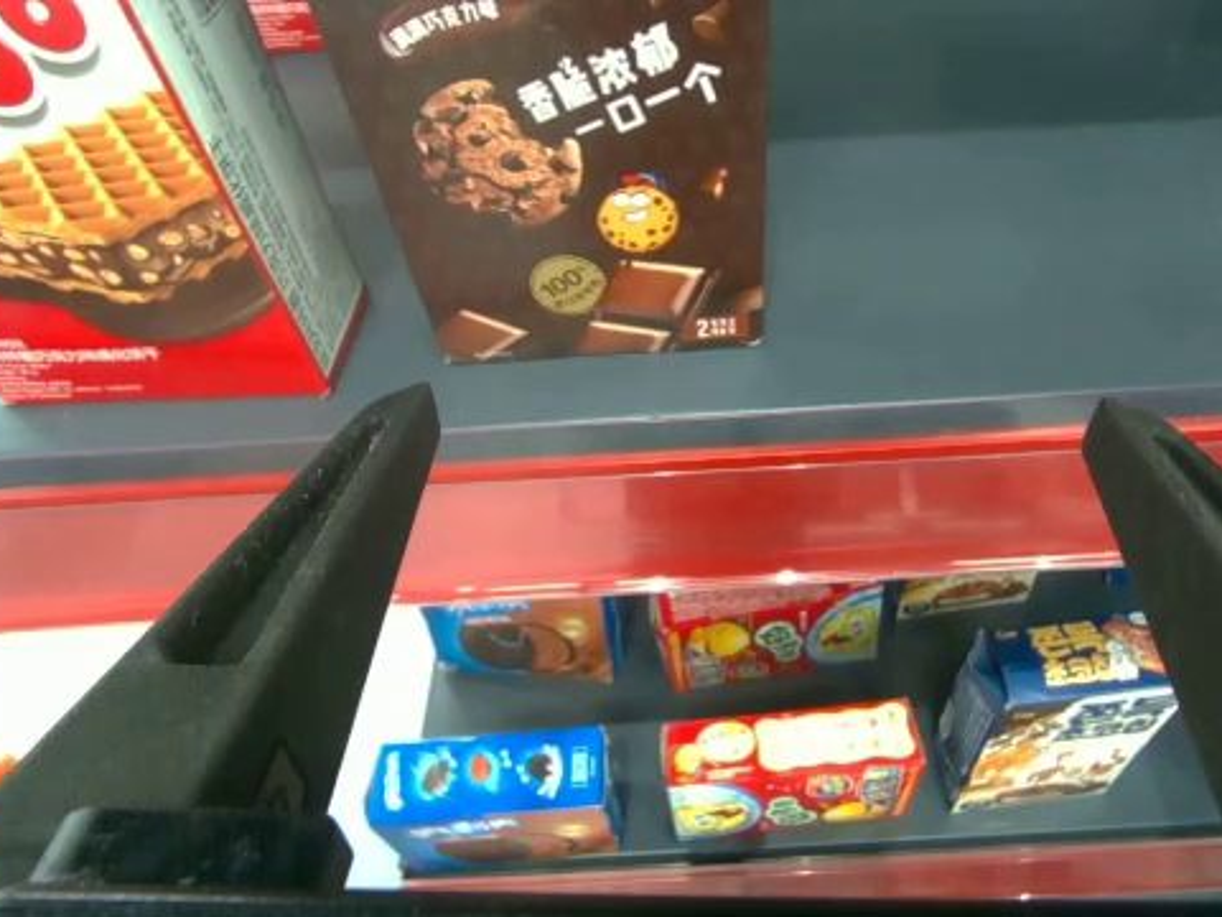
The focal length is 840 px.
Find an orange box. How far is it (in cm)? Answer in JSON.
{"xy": [793, 767], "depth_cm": 44.9}
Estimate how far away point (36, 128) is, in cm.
16.6
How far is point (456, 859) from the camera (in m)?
0.472
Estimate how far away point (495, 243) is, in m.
0.198
